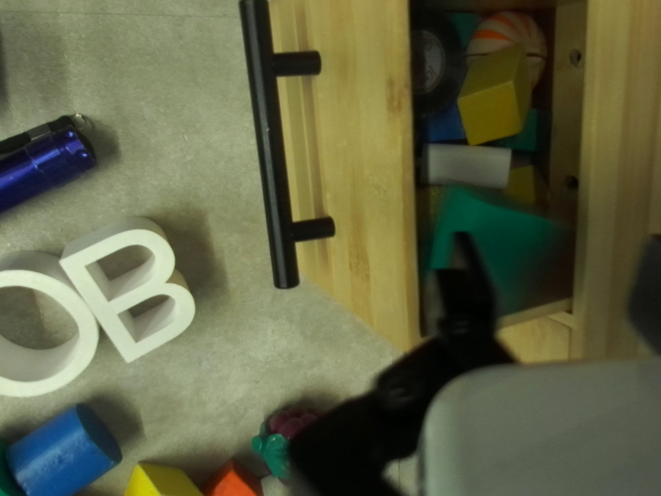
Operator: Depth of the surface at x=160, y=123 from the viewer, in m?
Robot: 0.281
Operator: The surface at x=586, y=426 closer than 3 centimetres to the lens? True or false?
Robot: false
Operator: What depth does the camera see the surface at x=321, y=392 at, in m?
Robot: 0.360
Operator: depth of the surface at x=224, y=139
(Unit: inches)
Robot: 11.6
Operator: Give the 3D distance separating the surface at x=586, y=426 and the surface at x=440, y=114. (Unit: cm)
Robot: 23.0
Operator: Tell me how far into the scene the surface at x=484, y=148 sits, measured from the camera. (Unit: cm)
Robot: 28.4
